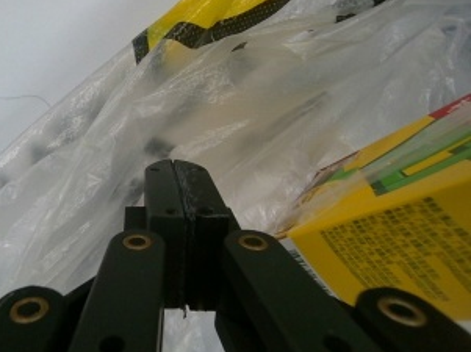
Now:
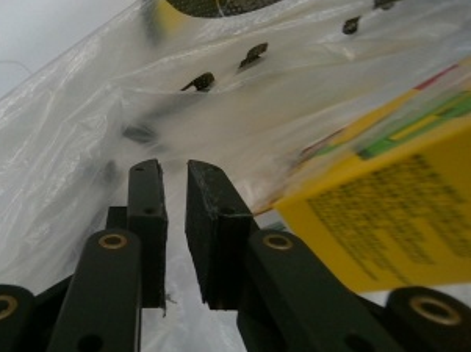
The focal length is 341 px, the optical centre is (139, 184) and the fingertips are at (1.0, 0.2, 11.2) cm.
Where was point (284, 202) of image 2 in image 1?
[297, 230]
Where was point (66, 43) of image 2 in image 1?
[82, 74]
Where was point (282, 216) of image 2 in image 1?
[295, 244]
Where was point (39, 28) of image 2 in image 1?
[57, 61]
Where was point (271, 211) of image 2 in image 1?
[286, 239]
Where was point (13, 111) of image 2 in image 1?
[36, 140]
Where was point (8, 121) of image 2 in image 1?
[32, 149]
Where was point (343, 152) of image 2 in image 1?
[359, 180]
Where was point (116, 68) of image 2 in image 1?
[126, 93]
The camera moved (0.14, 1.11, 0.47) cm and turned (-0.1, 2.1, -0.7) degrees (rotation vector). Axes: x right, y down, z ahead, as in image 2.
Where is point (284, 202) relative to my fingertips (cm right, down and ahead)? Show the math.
In image 1: (297, 230)
Lens distortion: small
With the camera's turn undone = (297, 230) rotated by (0.1, -2.1, 0.7) degrees = (281, 230)
Shift in y = 230 - 202 = 28 px
Pixels from centre = 230 - 184 = 46 px
Depth = (focal length · move down - pixels from centre · move ahead) / shift = (341 · 1.11 - 46 · 0.47) / 28 = (378.51 - 21.62) / 28 = 356.89 / 28 = 12.7 cm
Right of the camera = (x - centre x) · depth / focal length = (284 - 139) · 12.7 / 341 = 5.4 cm
Down from the camera = (y - centre y) · depth / focal length = (202 - 184) · 12.7 / 341 = 0.7 cm
From the fingertips = (right, down, depth) - fingertips = (5.4, 0.7, 12.7) - (1.0, 0.2, 11.2) = (4.4, 0.5, 1.5) cm
Between the fingers? maybe
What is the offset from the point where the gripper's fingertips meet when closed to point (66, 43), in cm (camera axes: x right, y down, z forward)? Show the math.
In image 1: (82, 74)
Lens distortion: small
With the camera's turn undone = (82, 74) rotated by (0.1, -2.1, 0.7) degrees = (70, 72)
Shift in y = 72 - 43 = 29 px
Pixels from centre = 72 - 184 = -112 px
Depth = (focal length · move down - pixels from centre · move ahead) / shift = (341 · 1.11 - (-112) · 0.47) / 29 = (378.51 - (-52.64)) / 29 = 431.15 / 29 = 14.9 cm
Right of the camera = (x - centre x) · depth / focal length = (66 - 139) · 14.9 / 341 = -3.2 cm
Down from the camera = (y - centre y) · depth / focal length = (43 - 184) · 14.9 / 341 = -6.2 cm
From the fingertips = (right, down, depth) - fingertips = (-3.2, -6.2, 14.9) - (1.0, 0.2, 11.2) = (-4.2, -6.4, 3.7) cm
Between the fingers? no
